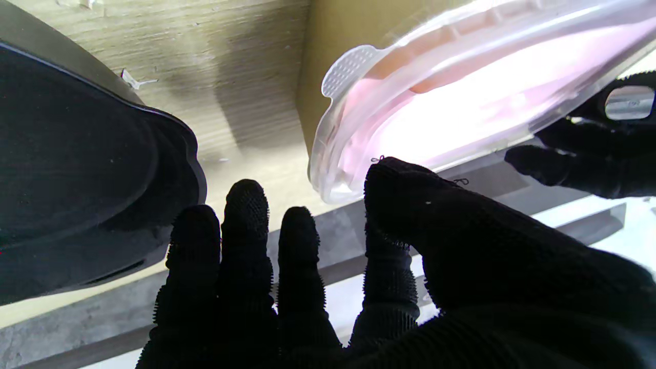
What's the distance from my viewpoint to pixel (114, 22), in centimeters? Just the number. 8.5
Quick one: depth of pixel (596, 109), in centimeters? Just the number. 15.8
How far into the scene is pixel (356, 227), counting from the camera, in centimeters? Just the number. 40.3
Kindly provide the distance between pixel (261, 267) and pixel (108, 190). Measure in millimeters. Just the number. 111
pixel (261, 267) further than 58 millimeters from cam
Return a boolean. True
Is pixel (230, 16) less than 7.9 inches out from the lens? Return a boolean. True
